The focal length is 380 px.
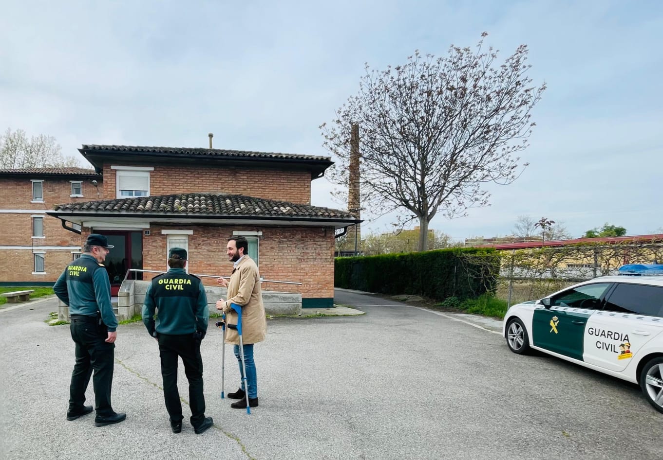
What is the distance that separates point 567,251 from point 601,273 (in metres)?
0.94

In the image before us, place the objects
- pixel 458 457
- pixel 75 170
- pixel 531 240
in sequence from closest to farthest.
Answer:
pixel 458 457
pixel 75 170
pixel 531 240

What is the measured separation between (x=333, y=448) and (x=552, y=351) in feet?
14.5

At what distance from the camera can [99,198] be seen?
27766mm

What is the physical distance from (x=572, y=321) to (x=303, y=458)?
455 centimetres

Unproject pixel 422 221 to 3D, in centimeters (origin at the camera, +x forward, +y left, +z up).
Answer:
(1947, -461, 46)

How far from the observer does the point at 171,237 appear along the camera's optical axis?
40.2 ft

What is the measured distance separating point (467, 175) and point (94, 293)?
56.1ft

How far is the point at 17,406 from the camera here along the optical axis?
14.5ft

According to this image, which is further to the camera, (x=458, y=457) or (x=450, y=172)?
(x=450, y=172)

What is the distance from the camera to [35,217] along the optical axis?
90.3ft

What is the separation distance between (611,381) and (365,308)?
9086 millimetres

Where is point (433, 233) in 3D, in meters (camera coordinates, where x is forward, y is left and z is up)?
(48.69, -12.95, -0.40)

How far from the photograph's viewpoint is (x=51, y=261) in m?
27.8

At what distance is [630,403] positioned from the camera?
469 cm

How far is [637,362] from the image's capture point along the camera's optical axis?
15.3 feet

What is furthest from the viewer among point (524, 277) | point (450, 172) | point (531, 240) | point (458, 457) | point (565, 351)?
point (531, 240)

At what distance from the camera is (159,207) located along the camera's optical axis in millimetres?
11609

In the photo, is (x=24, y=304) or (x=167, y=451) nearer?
(x=167, y=451)

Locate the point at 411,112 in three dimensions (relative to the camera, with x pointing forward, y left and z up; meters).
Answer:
(18.05, -3.77, 5.57)

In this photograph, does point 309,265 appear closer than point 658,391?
No

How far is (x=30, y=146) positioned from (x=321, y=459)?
41.1 m

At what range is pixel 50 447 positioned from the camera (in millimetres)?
3455
